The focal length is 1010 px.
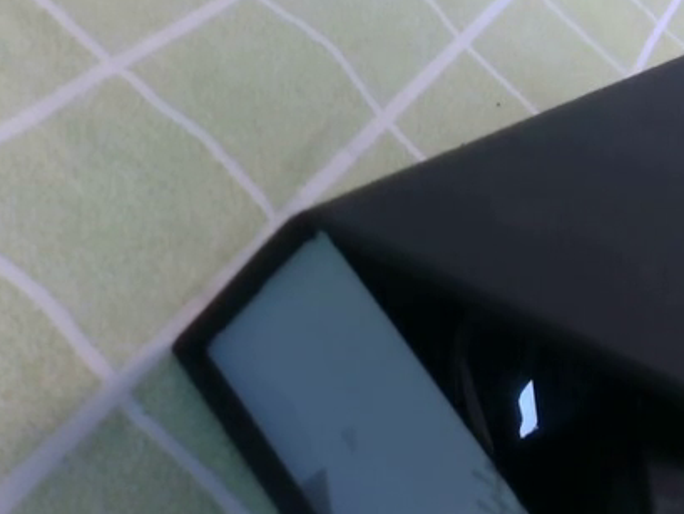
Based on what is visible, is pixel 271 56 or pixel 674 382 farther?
pixel 271 56

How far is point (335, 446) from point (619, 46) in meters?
0.202

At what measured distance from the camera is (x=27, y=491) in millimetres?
121

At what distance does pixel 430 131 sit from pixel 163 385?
0.321ft

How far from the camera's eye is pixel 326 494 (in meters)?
0.129

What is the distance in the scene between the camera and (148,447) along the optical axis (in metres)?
0.134

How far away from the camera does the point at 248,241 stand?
16.6 cm

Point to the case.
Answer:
(581, 235)

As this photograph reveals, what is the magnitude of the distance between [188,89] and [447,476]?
91 millimetres

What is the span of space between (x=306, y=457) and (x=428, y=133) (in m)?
0.103

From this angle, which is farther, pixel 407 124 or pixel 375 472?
pixel 407 124

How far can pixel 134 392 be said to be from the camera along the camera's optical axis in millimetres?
137

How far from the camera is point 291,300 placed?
4.83 inches

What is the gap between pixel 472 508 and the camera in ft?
0.378

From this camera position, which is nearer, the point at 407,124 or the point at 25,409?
the point at 25,409

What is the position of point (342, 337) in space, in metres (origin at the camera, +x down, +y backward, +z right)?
(0.010, -0.119, 0.000)

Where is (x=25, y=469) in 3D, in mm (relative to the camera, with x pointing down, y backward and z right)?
(26, -122, -39)

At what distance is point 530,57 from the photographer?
10.19 inches
